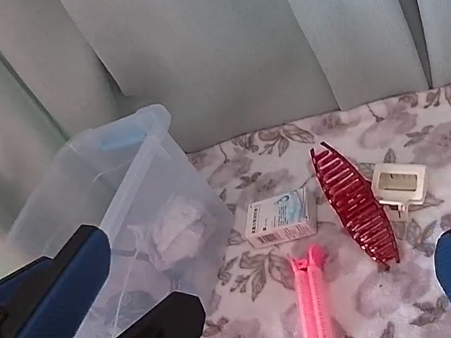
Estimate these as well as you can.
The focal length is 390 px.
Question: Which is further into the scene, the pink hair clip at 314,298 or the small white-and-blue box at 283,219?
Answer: It's the small white-and-blue box.

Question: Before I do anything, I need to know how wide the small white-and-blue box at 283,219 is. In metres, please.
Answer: That'd be about 0.051 m.

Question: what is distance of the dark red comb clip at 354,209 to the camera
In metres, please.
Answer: It's roughly 0.333 m from the lens.

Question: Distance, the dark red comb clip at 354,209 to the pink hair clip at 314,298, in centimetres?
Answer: About 8.5 cm apart.

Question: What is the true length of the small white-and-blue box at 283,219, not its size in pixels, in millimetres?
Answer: It comes to about 80 mm.

